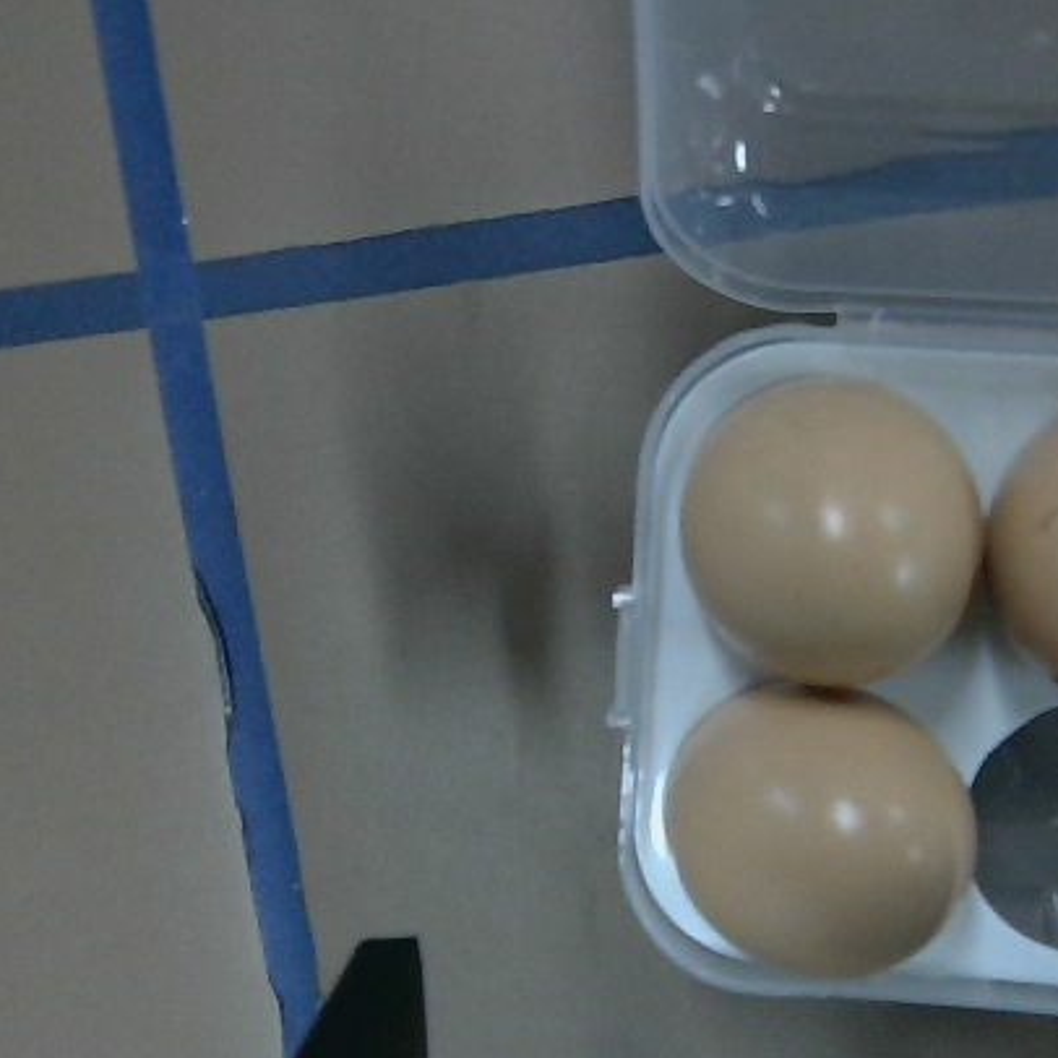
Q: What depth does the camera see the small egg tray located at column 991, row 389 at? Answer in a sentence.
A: In camera coordinates, the small egg tray located at column 991, row 389 has a depth of 6.9 inches.
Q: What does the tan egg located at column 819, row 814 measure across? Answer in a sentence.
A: The real-world width of the tan egg located at column 819, row 814 is close to 1.7 inches.
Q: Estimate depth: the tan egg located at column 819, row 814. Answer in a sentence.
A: The depth of the tan egg located at column 819, row 814 is 6.4 inches.
